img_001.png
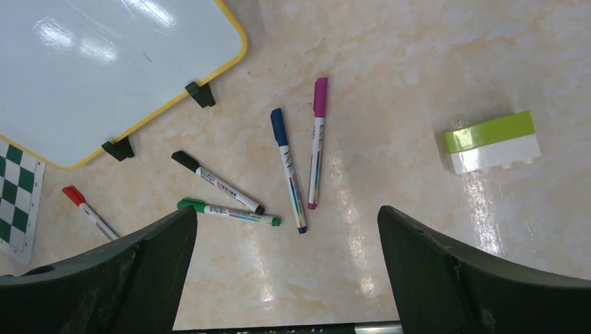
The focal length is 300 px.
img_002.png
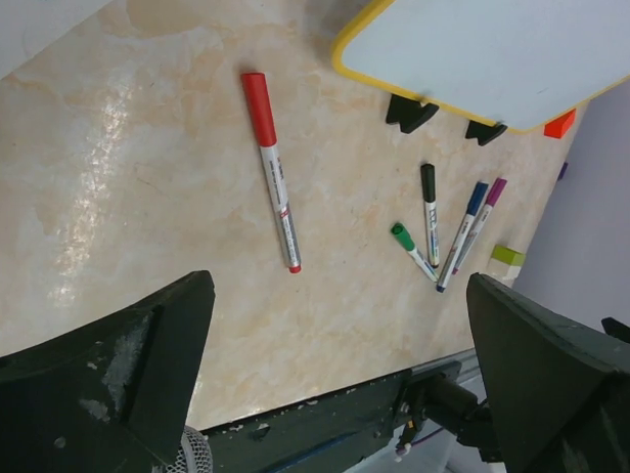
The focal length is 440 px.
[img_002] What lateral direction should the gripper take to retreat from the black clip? left
